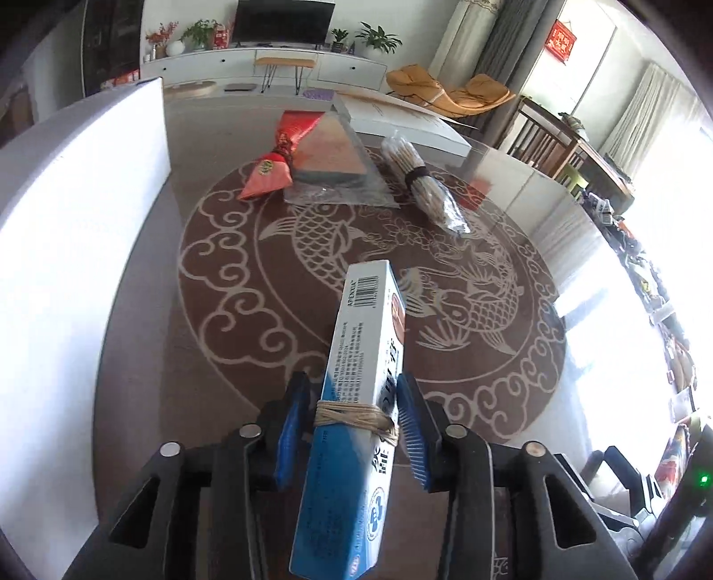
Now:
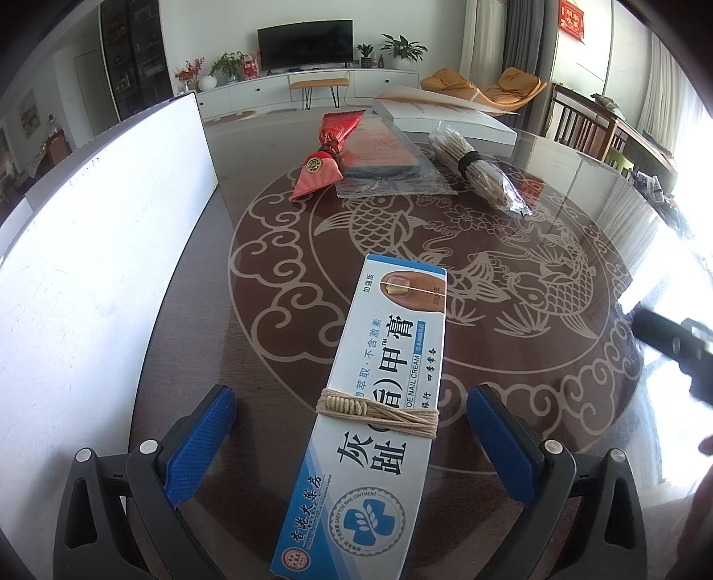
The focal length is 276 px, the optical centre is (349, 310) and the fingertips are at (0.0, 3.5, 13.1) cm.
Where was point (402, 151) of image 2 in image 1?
[352, 156]
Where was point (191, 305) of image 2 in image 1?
[143, 304]
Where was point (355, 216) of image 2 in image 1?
[299, 223]
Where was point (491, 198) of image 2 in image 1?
[431, 215]
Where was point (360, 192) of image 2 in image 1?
[307, 198]
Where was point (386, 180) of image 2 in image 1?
[333, 188]
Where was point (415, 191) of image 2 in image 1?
[358, 201]
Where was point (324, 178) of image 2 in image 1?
[274, 181]
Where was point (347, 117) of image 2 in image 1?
[306, 117]
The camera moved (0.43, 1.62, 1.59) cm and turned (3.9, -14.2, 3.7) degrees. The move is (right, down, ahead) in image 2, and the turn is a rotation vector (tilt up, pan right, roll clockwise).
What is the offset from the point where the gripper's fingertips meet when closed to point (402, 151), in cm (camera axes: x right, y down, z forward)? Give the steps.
In image 1: (352, 156)
Lens distortion: too large to triangulate
Depth by eye ≈ 23.5 cm
Right of the camera ≈ 5.2 cm
Down from the camera ≈ -15.6 cm
From the fingertips = (right, down, depth) - fingertips = (5.2, -15.6, 23.5) - (0.0, 3.5, 13.1) = (5.2, -19.1, 10.4) cm
Would closing now pinch that exact spot? no
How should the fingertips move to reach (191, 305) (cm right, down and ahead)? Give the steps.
In image 1: (143, 304)
Lens distortion: too large to triangulate
Depth by eye ≈ 14.5 cm
Right of the camera ≈ -9.4 cm
Down from the camera ≈ -0.3 cm
From the fingertips = (right, down, depth) - fingertips = (-9.4, -0.3, 14.5) - (0.0, 3.5, 13.1) = (-9.4, -3.8, 1.4) cm
Would closing now pinch that exact spot? no
